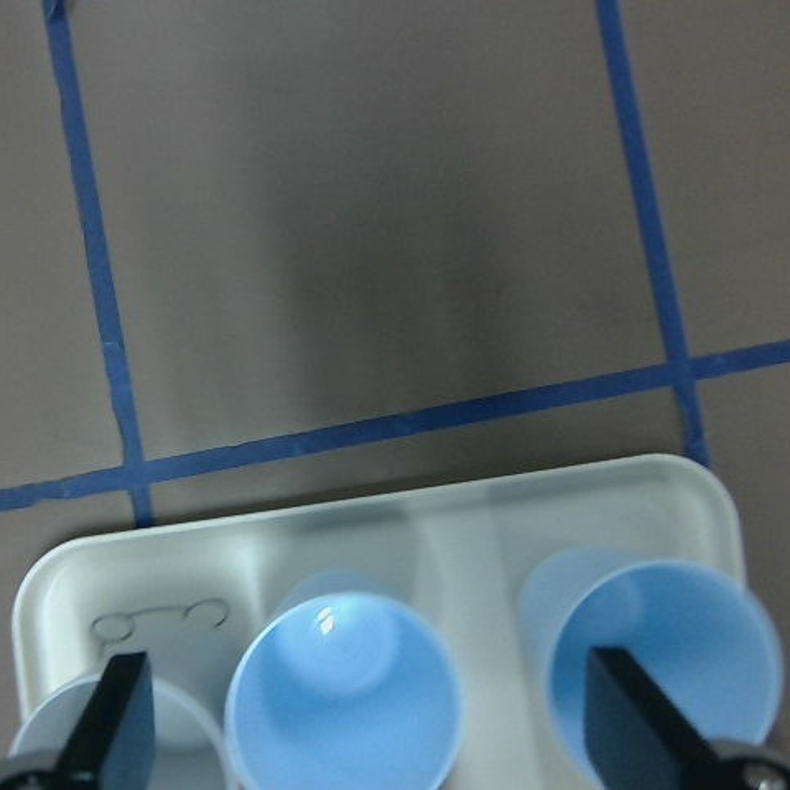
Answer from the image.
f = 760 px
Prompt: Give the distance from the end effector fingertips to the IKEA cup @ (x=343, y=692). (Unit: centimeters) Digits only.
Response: 15.5

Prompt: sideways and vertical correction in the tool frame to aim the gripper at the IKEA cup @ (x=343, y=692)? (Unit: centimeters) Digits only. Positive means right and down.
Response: (0.1, 7.5)

